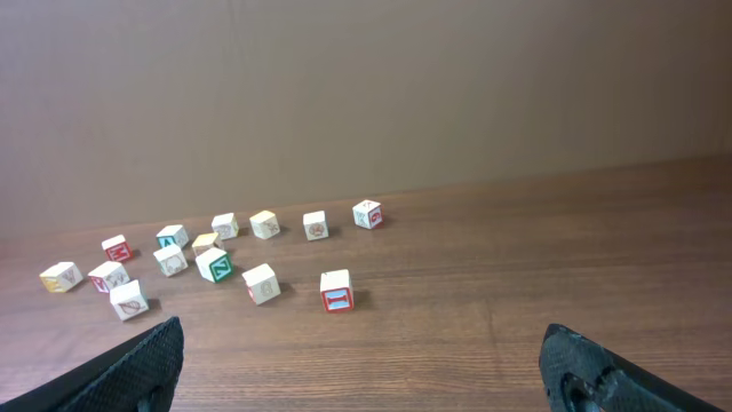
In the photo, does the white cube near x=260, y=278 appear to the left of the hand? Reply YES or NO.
YES
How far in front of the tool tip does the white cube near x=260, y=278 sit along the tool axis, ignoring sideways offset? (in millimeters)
It's 267 mm.
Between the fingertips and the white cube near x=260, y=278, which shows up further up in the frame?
In the frame, the white cube near x=260, y=278 appears further up.
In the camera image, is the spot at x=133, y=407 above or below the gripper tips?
The spot at x=133, y=407 appears below the gripper tips in the camera image.
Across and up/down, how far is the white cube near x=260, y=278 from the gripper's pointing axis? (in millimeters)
Go 115 mm left and 173 mm down.
